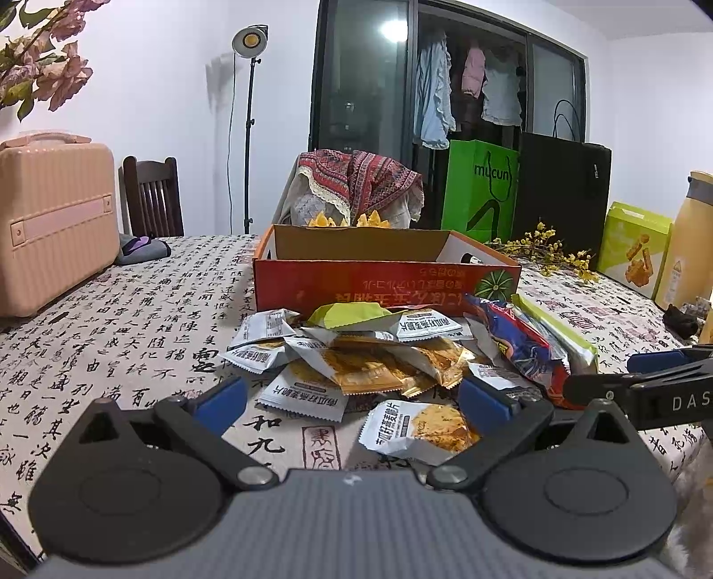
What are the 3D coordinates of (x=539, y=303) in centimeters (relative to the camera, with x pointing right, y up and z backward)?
(29.0, -1.1, -46.3)

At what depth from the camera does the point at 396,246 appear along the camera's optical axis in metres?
0.583

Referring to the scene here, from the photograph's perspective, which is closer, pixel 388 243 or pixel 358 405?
pixel 358 405

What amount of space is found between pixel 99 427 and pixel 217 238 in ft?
2.403

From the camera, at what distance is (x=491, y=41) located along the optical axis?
6.909 feet

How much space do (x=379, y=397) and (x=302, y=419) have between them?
0.062 m

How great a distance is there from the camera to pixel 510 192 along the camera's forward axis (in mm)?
747

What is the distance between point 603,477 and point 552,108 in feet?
10.068

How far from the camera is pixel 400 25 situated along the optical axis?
5.679 feet

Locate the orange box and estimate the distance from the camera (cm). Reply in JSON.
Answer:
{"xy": [383, 276], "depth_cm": 36.1}

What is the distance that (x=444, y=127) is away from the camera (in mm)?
2473

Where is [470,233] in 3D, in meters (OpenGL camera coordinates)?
(0.276, 0.150, -0.748)

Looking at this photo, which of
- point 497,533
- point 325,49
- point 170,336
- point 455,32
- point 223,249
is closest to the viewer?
point 497,533

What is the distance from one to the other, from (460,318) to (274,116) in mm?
1809

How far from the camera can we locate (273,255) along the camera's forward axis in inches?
20.31

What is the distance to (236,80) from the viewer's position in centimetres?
149.2

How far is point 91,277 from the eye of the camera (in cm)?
45.4

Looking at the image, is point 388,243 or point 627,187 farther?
point 627,187
